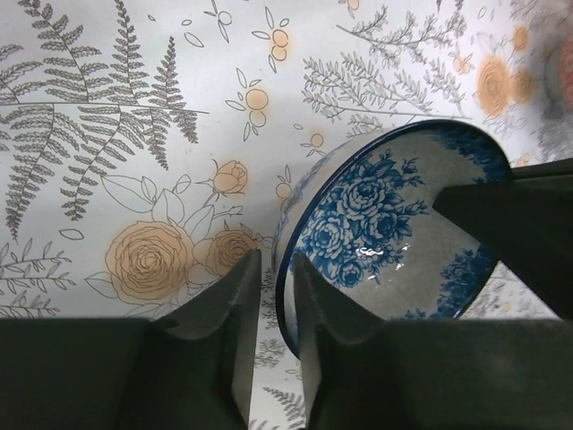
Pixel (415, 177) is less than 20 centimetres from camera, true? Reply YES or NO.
YES
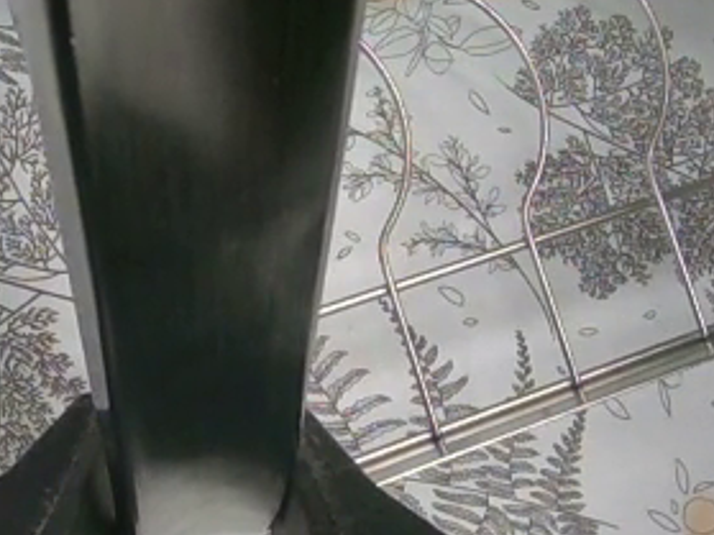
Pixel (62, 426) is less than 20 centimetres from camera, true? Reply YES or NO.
YES
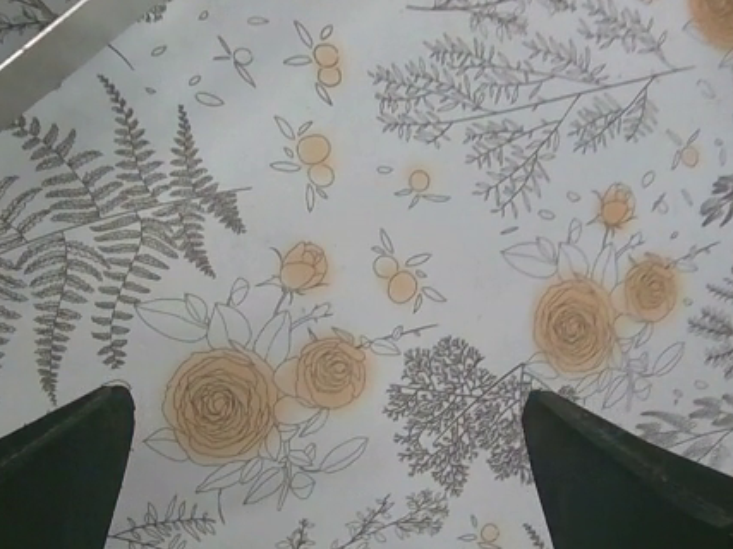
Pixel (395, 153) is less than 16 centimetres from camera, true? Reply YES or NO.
NO
